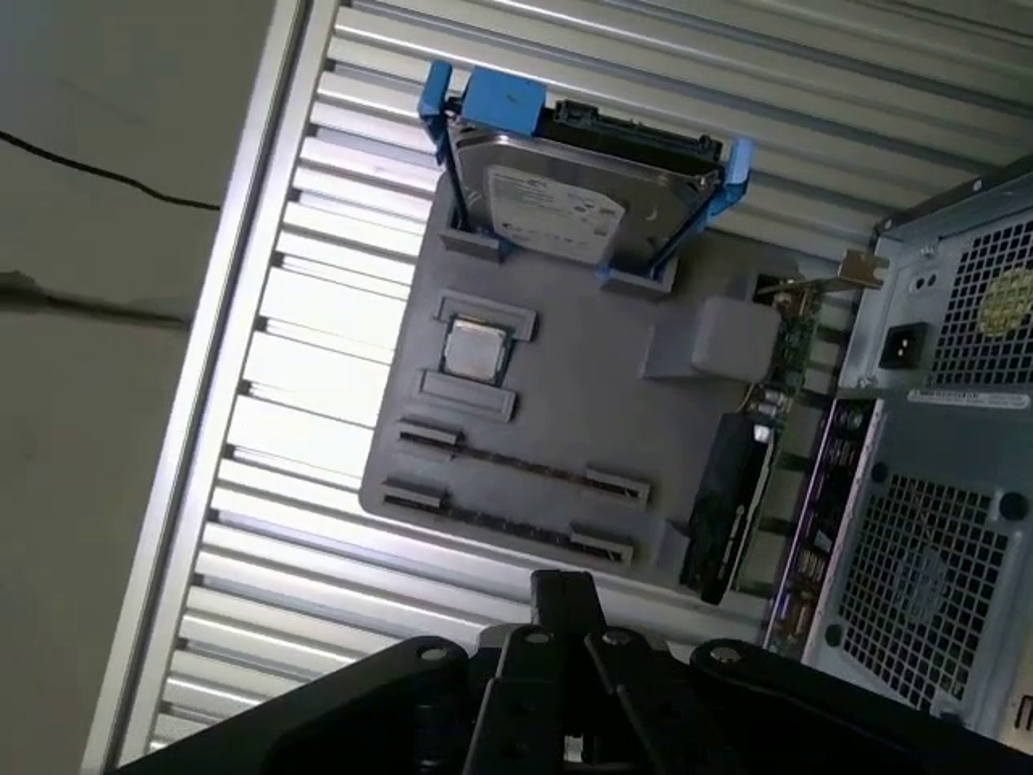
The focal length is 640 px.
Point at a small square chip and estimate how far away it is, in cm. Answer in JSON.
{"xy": [473, 346], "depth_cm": 36.2}
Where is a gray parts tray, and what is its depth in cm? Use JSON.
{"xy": [646, 422], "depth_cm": 37.0}
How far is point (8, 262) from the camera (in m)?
1.149
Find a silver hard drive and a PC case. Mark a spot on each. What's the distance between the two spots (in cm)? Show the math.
Silver hard drive: pixel (565, 201), depth ≈ 27.0 cm
PC case: pixel (951, 483), depth ≈ 25.8 cm
Difference across the image ≈ 19.6 cm
Depth difference = 27.0 - 25.8 = 1.2 cm
Distance = √(difference across the image² + depth difference²) = √(19.6² + 1.2²) = 19.6 cm
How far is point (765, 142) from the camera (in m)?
0.376
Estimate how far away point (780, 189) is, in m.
0.376
